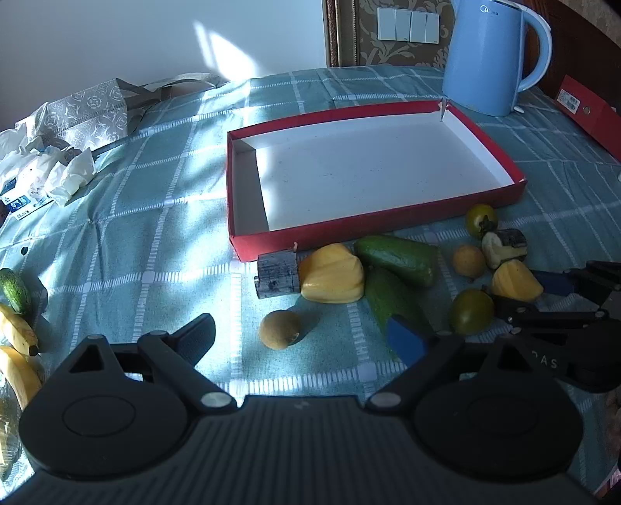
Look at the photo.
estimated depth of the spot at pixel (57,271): 26.8 centimeters
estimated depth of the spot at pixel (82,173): 35.4 centimeters
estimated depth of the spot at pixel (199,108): 47.7 centimeters
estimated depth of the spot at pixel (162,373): 7.0 centimeters
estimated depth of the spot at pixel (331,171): 31.6 centimeters
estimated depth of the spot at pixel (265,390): 18.2 centimeters
